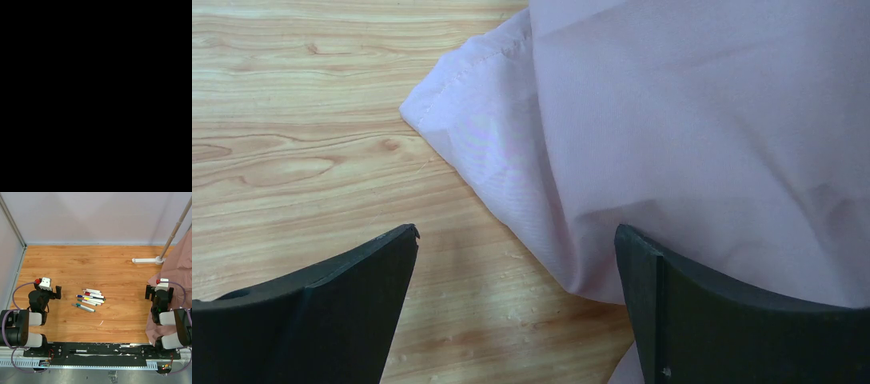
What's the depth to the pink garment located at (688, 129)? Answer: About 13.6 centimetres.
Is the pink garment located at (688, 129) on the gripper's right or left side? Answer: Right.
